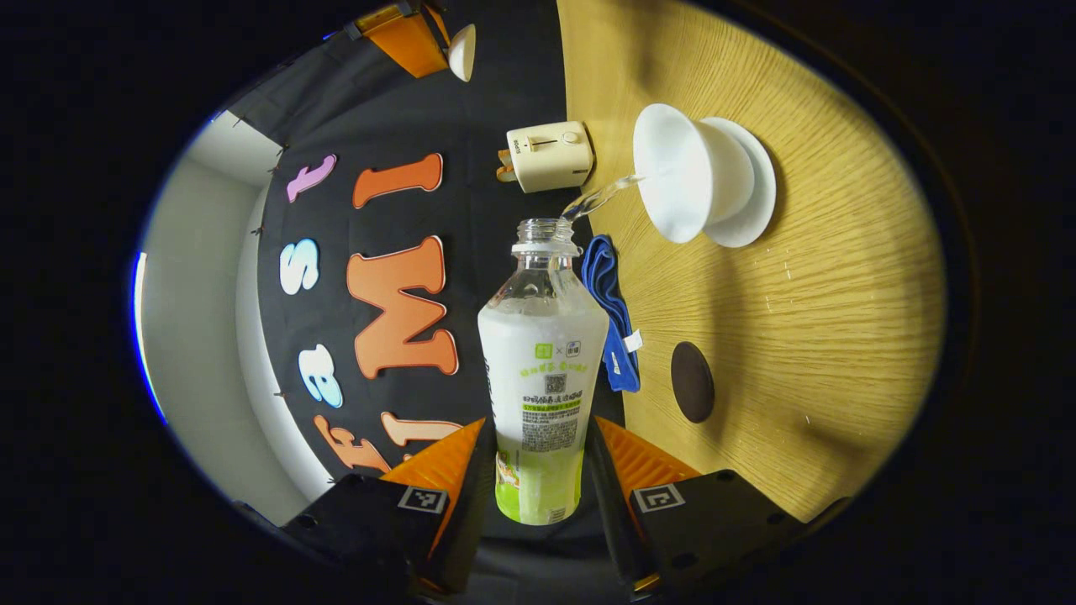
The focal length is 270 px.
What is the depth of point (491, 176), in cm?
62.3
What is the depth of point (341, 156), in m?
0.65
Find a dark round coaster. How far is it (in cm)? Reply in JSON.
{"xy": [693, 379], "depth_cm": 22.3}
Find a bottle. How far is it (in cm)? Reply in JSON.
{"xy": [543, 320], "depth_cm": 9.3}
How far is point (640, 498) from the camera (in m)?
0.06
